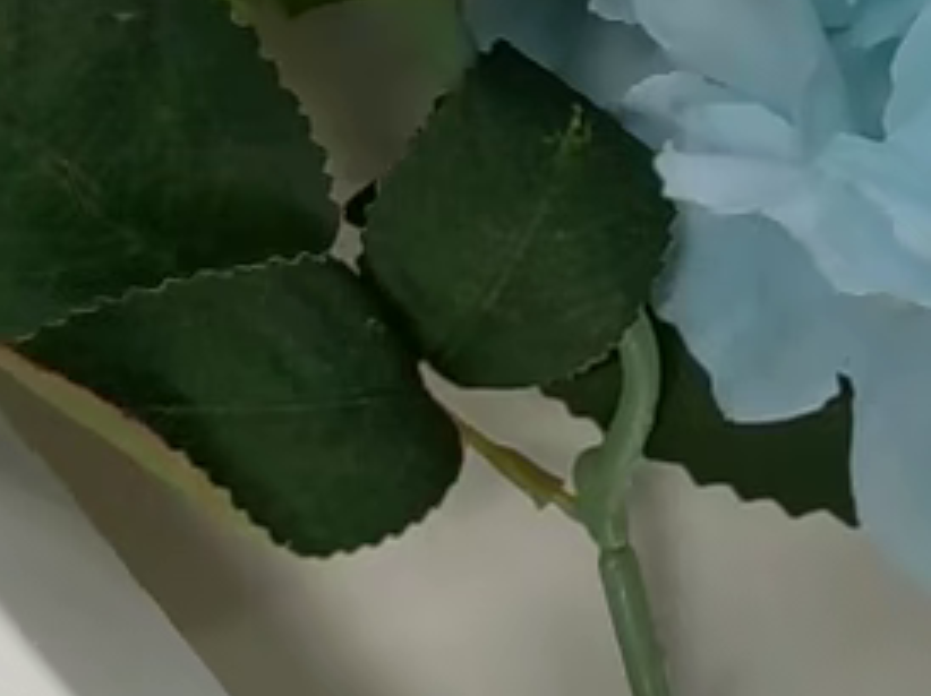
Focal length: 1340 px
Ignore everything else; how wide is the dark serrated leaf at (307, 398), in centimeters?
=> Around 2.6 cm.
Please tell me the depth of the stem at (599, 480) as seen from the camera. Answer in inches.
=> Around 6.6 in.
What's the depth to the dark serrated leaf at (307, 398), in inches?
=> Around 5.6 in.
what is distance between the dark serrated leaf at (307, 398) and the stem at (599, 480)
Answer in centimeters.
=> Around 4.2 cm.
